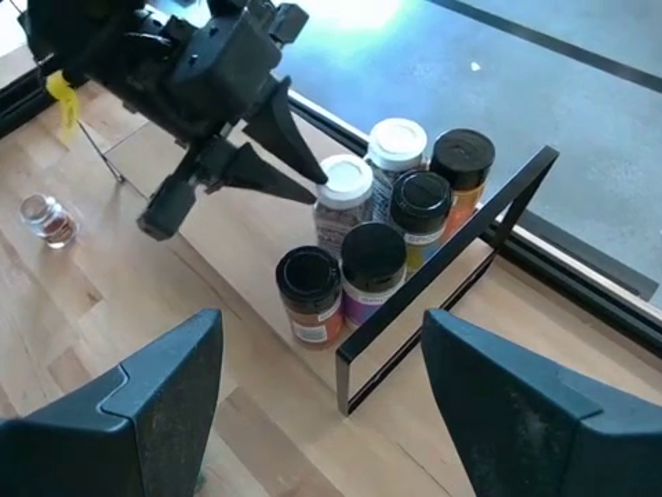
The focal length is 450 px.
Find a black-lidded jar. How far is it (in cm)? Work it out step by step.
Location: (306, 274)
Edges: (283, 301), (341, 290)
Size in the image = √((341 - 283)² + (301 - 290)²) = 59 px
Actual size ≈ 4.1 cm
Distance from the camera = focal length · actual size / size in the image = 450 · 4.1 / 59 = 31.3 cm
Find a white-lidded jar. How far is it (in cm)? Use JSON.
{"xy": [399, 137], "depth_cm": 35.1}
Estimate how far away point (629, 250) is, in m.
1.253
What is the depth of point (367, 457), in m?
0.379
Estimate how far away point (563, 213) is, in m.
1.342
